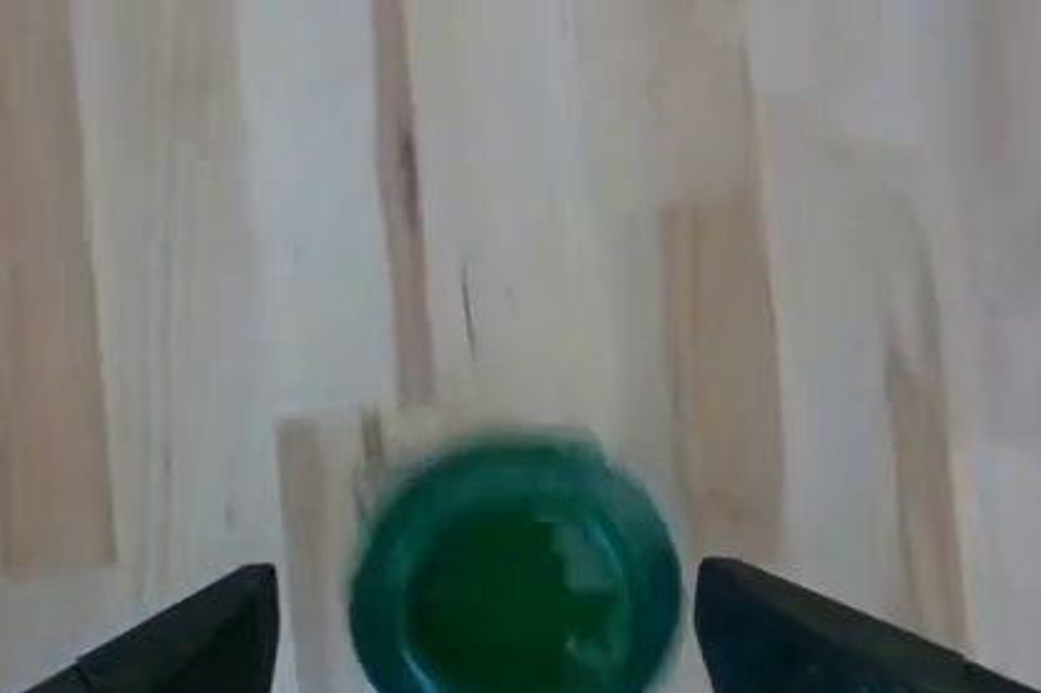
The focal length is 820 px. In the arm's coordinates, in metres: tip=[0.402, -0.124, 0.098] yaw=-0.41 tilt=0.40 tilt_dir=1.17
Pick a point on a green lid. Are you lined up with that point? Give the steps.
Green lid: pixel (515, 596)
Going straight down, the gripper lands at: (481, 600)
Gap right in the picture: about 0.004 m
Gap up in the picture: about 0.002 m
Picture right, in the arm's axes = (cos(yaw), sin(yaw)) = (cos(-0.41), sin(-0.41)) = (0.917, -0.399)
Picture up, in the arm's axes = (-sin(yaw), cos(yaw)) = (0.399, 0.917)
Move = gap right * picture right + gap up * picture up = 0.004 * (0.917, -0.399) + 0.002 * (0.399, 0.917) = (0.004, 0.000) m
Goal = tip + move = (0.402, -0.124) + (0.004, 0.000) = (0.406, -0.124) m
Length of the move = sqrt(0.004^2 + 0.000^2) = 0.004 m
Lined up (within 0.02 m)? 0.004 < 0.02, so yes
